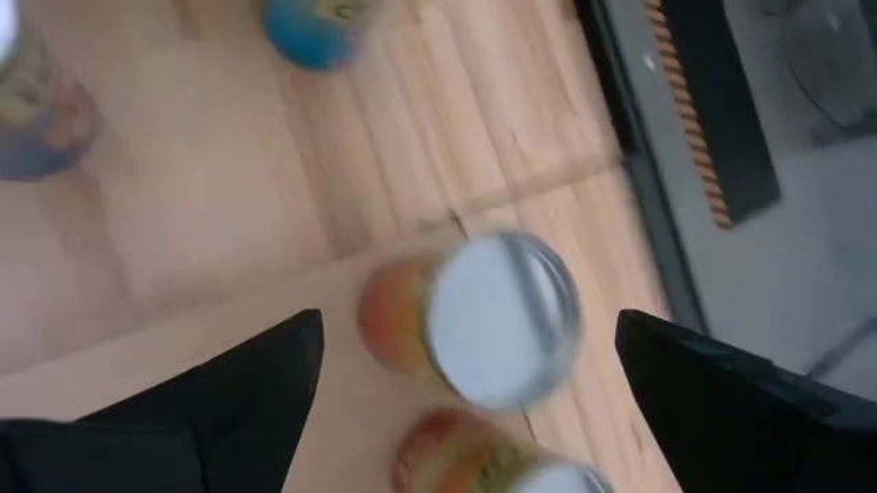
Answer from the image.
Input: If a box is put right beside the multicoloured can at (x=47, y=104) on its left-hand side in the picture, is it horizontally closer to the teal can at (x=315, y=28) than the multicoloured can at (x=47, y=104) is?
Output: no
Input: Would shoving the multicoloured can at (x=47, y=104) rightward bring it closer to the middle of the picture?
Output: yes
